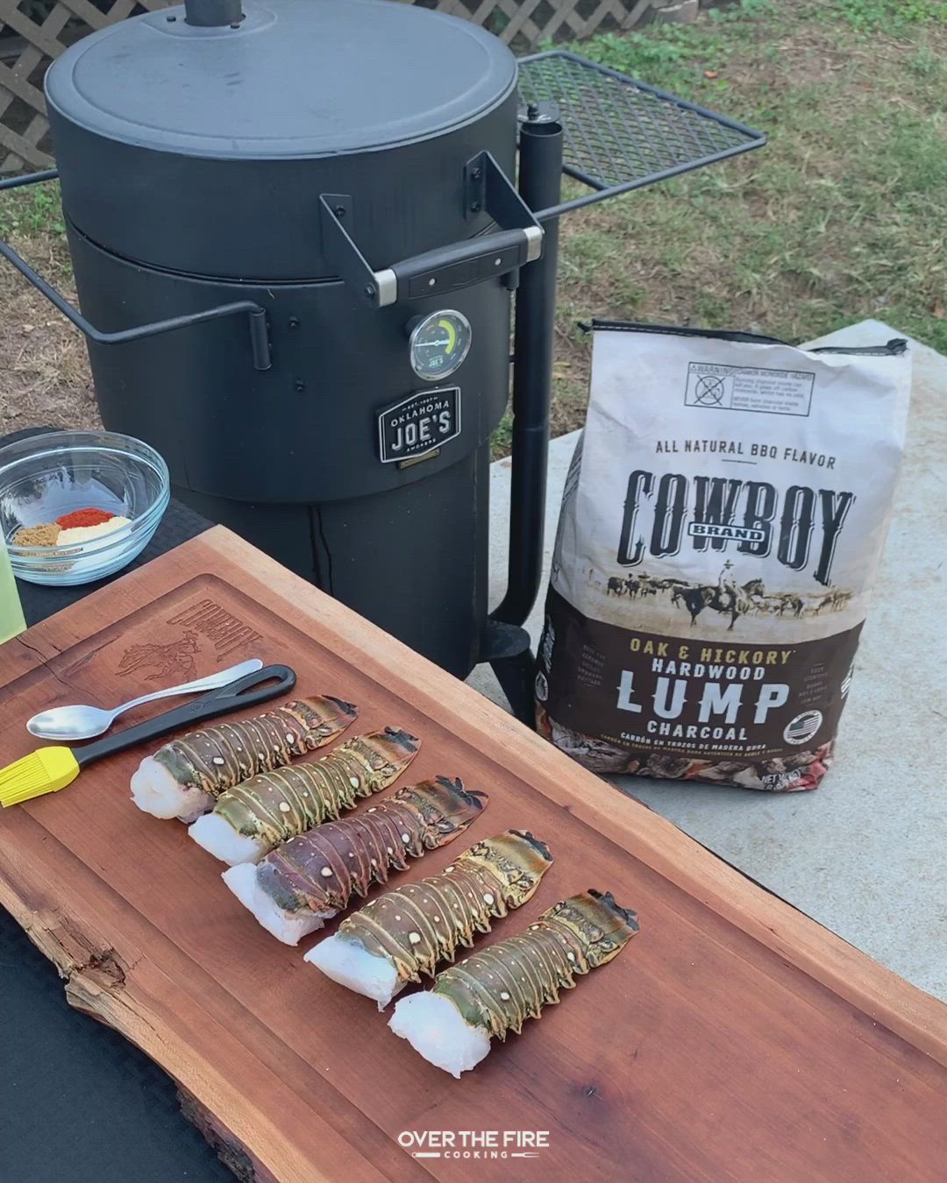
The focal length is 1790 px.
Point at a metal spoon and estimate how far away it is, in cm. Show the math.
Pixel: (104, 719)
Edges: (31, 733), (260, 665)
Size in pixels = √((260 − 31)² + (733 − 665)²) = 239 px
Actual size ≈ 18.5 cm
Distance = focal length × actual size ÷ size in pixels = 1790 × 18.5 ÷ 239 = 138.6 cm
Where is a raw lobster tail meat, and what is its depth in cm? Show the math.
Pixel: (349, 857)
Edges: (250, 909), (480, 793)
Size in pixels = √((480 − 250)² + (909 − 793)²) = 258 px
Actual size ≈ 18.2 cm
Distance = focal length × actual size ÷ size in pixels = 1790 × 18.2 ÷ 258 = 126.3 cm
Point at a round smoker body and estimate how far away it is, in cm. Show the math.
Pixel: (314, 435)
Edges: (68, 237), (484, 567)
Size in pixels = √((484 − 68)² + (567 − 237)²) = 531 px
Actual size ≈ 52.3 cm
Distance = focal length × actual size ÷ size in pixels = 1790 × 52.3 ÷ 531 = 176.3 cm
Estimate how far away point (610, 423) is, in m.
1.814
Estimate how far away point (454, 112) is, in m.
1.591
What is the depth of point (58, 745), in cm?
137.5
